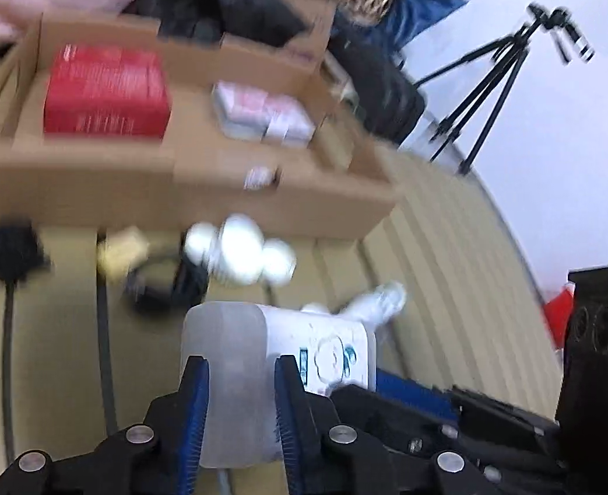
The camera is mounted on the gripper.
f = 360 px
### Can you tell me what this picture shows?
A black and blue gripper is at a whitish translucent container with a label, in front of an open cardboard box and some small items on a striped tan surface, with a black tripod in the background.

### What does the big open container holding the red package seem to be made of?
It seems to be made of brown cardboard.

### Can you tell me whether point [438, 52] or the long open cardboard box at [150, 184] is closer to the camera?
the long open cardboard box at [150, 184]

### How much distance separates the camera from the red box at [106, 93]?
234 millimetres

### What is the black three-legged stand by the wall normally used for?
It is a tripod, normally used to hold a camera or similar device steady.

